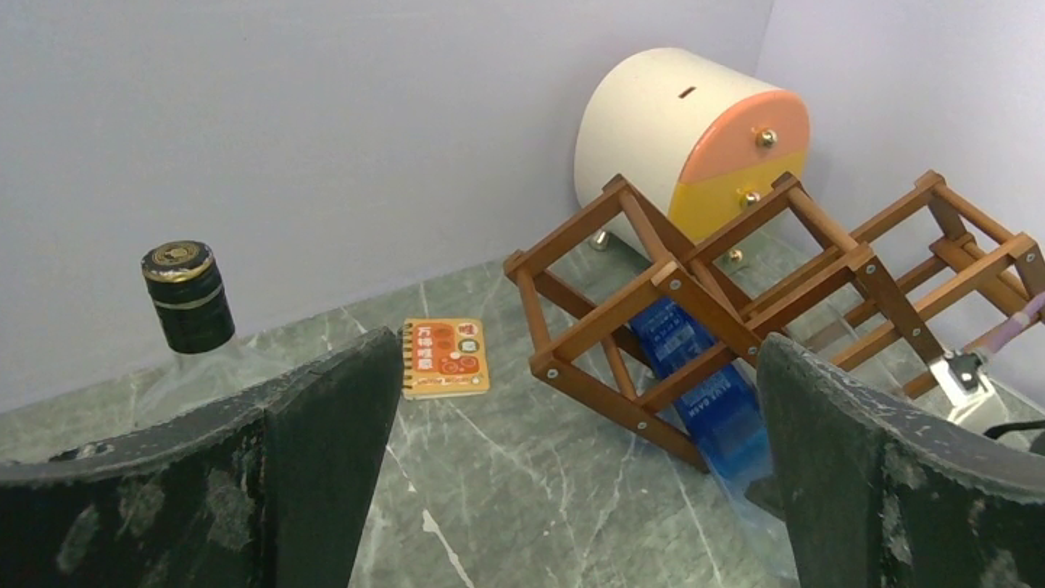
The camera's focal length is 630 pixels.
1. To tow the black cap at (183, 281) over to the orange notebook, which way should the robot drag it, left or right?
Right.
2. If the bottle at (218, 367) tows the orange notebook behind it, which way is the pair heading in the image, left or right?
Left.
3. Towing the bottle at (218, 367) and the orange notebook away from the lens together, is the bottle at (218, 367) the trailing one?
Yes.
